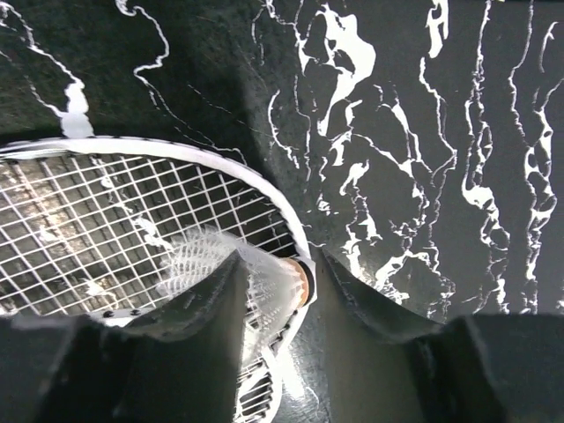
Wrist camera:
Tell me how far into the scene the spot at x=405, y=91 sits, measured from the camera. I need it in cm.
Around 18.6cm

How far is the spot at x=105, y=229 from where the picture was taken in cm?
Around 15.8cm

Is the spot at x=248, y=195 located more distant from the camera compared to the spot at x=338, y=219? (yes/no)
No

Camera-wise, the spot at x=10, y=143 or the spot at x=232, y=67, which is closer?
The spot at x=10, y=143

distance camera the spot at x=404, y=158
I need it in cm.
Around 20.3cm

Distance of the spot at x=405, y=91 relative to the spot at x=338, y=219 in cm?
Around 8.0cm

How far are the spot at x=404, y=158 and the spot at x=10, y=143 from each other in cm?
Around 18.9cm

